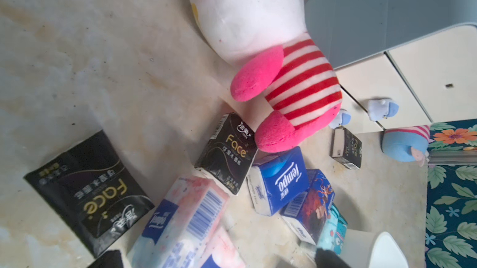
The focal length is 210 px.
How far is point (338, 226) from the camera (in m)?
0.287
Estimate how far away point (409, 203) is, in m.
0.554
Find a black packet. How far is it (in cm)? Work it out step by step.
Position in the image: (85, 183)
Endpoints: (62, 153), (129, 228)
Apparent size = √((129 − 62)² + (228 − 153)²) = 101 px
True size ≈ 6.1 cm
Depth = focal length × true size / apparent size = 210 × 6.1 / 101 = 12.7 cm
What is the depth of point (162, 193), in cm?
17.9
